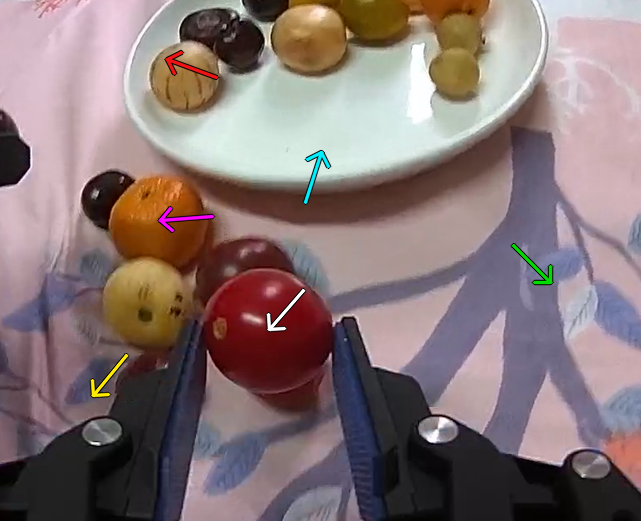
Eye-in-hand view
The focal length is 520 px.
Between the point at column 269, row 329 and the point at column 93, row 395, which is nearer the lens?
the point at column 269, row 329

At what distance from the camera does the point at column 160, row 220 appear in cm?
21.8 cm

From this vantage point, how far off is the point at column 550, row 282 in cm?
20.6 cm

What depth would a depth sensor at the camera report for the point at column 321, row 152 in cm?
26.0 cm

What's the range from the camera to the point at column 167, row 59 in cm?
27.1 cm

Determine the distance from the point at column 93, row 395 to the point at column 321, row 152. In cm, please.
16.3 cm

